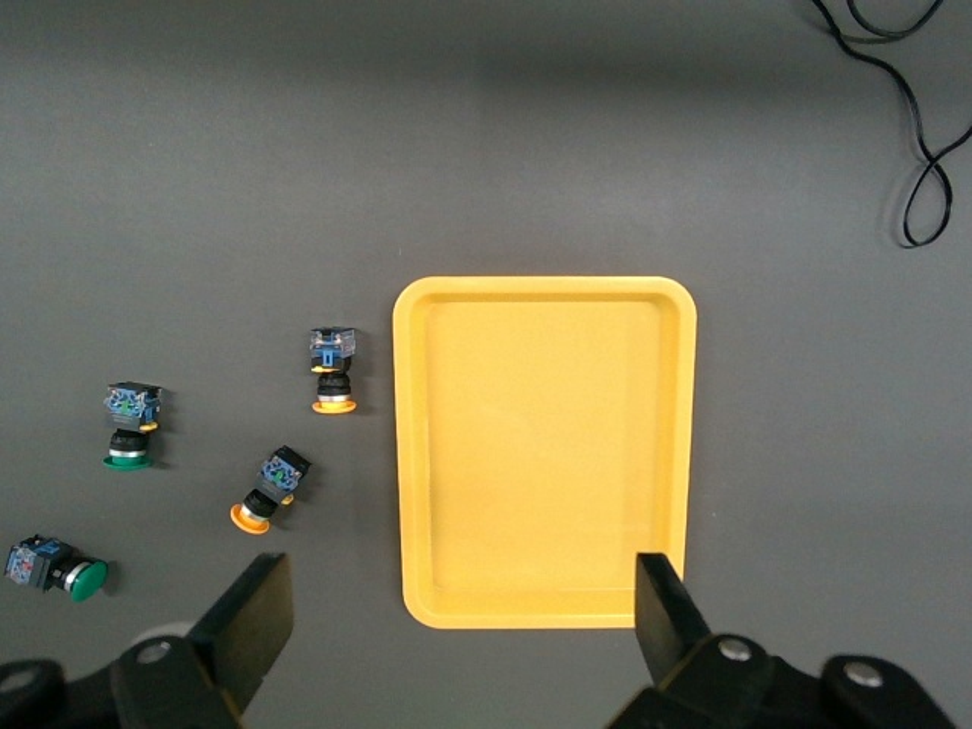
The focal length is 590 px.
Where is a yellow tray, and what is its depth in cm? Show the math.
Location: (544, 388)
Edges: (543, 278), (548, 626)
Size in the image = sqrt((548 - 543)**2 + (626 - 278)**2) = 348 px
Actual size ~ 33.2 cm
Distance from the camera = focal length * actual size / size in the image = 590 * 33.2 / 348 = 56.3 cm
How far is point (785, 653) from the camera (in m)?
0.597
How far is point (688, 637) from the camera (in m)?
0.112
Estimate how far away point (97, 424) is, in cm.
56.4
